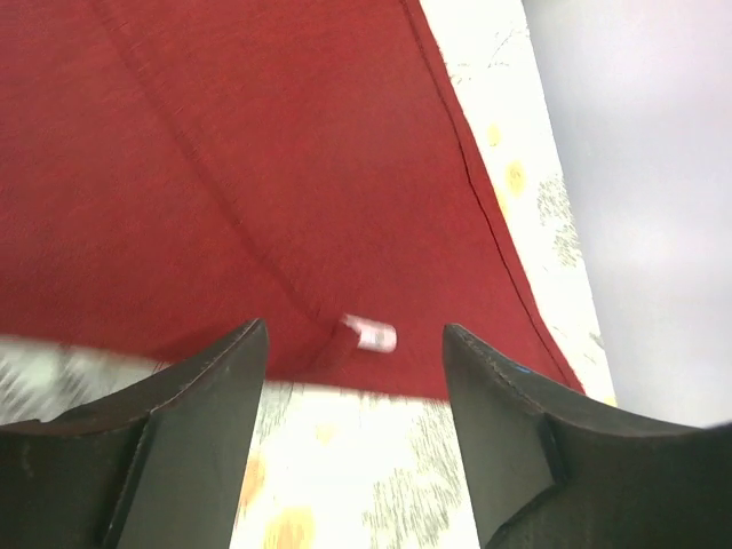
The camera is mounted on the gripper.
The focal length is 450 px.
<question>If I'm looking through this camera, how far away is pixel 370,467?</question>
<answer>Maybe 0.24 meters.</answer>
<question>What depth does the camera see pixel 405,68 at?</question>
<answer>It's 0.27 meters away.</answer>
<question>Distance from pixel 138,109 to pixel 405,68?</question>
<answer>Looks like 0.16 meters.</answer>
